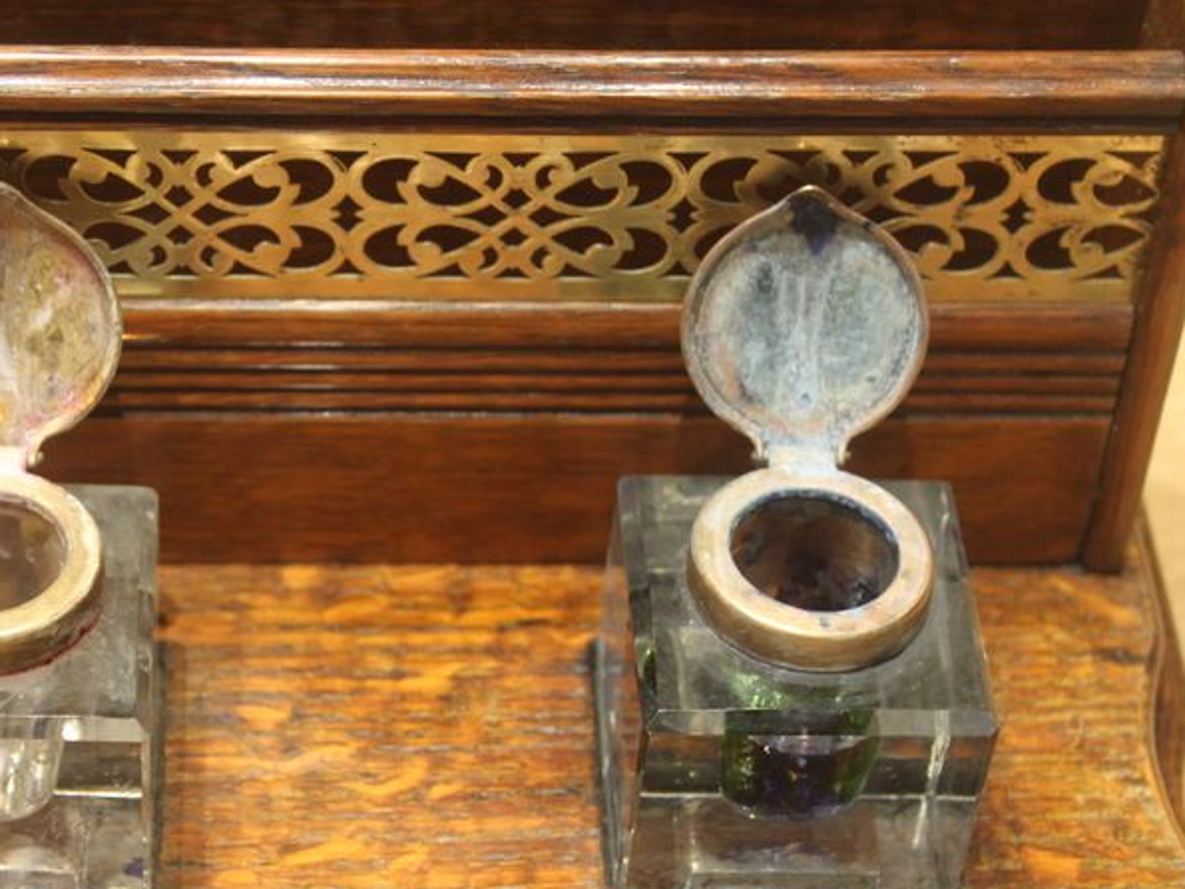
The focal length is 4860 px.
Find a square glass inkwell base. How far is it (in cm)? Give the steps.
Position in the image: (781, 730)
Edge pixels: (598, 646), (968, 822)
Apparent size = √((968 − 598)² + (822 − 646)²) = 410 px
Actual size ≈ 5.9 cm
Depth = focal length × actual size ÷ apparent size = 4860 × 5.9 ÷ 410 = 69.9 cm
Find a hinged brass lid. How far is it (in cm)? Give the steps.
Position in the image: (805, 329)
Edge pixels: (783, 467), (825, 194)
Apparent size = √((825 − 783)² + (467 − 194)²) = 276 px
Actual size ≈ 4.1 cm
Depth = focal length × actual size ÷ apparent size = 4860 × 4.1 ÷ 276 = 72.2 cm
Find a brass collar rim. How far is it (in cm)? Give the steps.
Position in the image: (797, 622)
Edge pixels: (690, 551), (927, 604)
Apparent size = √((927 − 690)² + (604 − 551)²) = 243 px
Actual size ≈ 3.5 cm
Depth = focal length × actual size ÷ apparent size = 4860 × 3.5 ÷ 243 = 70.0 cm
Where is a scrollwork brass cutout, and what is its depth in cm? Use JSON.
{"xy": [375, 208], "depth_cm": 71.0}
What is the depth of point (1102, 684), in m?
0.743
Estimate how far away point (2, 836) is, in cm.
71.2
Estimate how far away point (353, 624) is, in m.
0.749
